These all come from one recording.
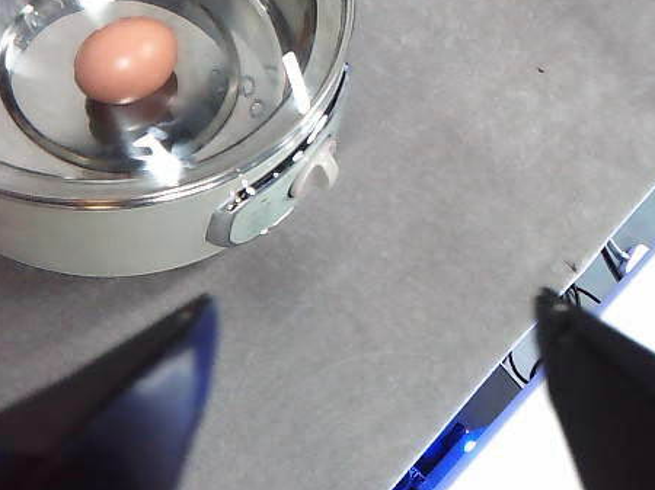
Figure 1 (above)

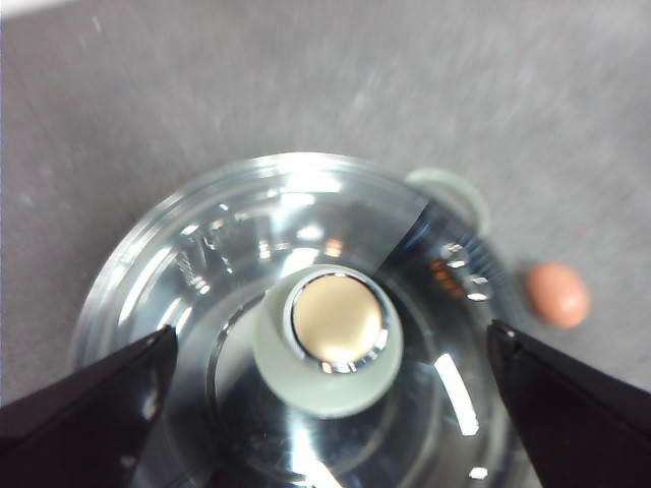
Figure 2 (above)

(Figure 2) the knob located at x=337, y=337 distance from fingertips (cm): 6.1
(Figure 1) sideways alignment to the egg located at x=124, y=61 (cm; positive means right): -13.2
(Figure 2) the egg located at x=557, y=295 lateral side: right
